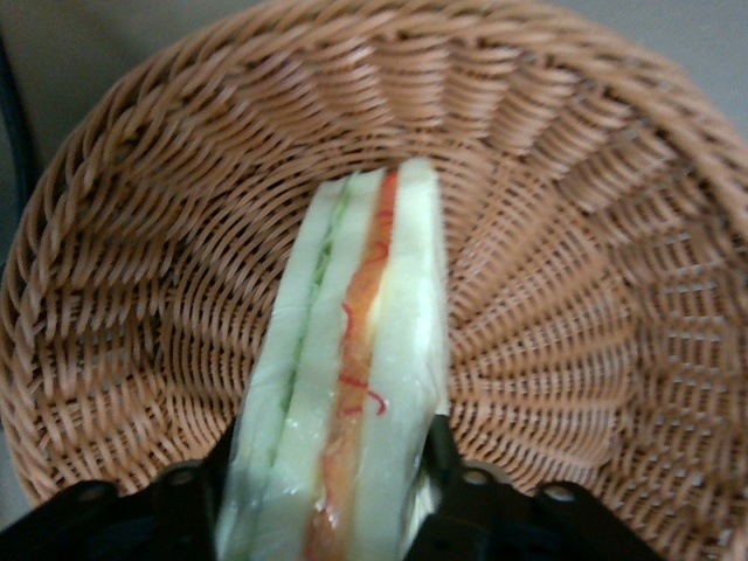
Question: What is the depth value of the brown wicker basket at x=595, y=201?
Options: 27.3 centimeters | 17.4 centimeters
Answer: 17.4 centimeters

